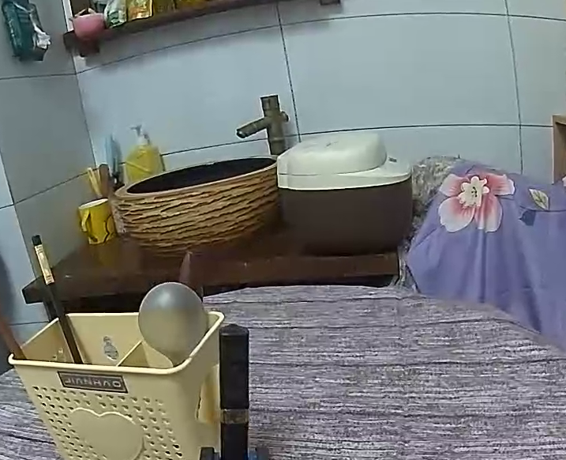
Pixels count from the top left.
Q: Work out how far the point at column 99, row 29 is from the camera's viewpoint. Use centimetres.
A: ~115 cm
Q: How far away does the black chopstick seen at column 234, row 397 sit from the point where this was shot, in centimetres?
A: ~10 cm
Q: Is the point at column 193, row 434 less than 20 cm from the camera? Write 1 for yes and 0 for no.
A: 0
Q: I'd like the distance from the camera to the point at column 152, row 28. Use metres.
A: ~1.22 m
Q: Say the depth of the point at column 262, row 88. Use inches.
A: ~49 in
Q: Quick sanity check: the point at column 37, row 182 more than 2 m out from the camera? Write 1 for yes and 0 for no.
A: 0
